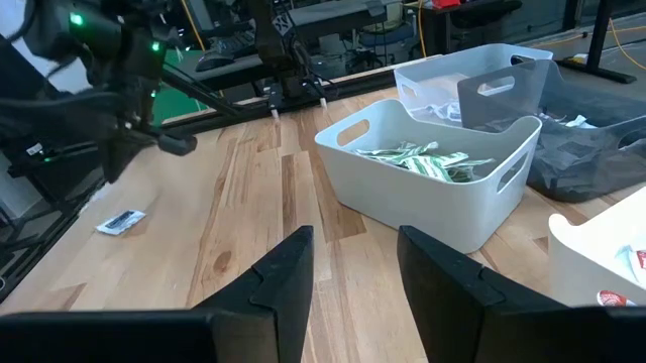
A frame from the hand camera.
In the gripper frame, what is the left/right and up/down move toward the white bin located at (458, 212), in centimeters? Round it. right: 9 centimeters, then down: 6 centimeters
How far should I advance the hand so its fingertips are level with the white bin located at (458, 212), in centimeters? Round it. 14 centimeters
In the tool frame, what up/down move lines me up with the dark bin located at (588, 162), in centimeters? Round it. down: 4 centimeters
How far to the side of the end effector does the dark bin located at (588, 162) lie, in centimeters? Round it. right: 24 centimeters
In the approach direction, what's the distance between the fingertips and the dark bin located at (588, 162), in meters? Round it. 0.20 meters
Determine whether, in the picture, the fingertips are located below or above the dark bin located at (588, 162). below
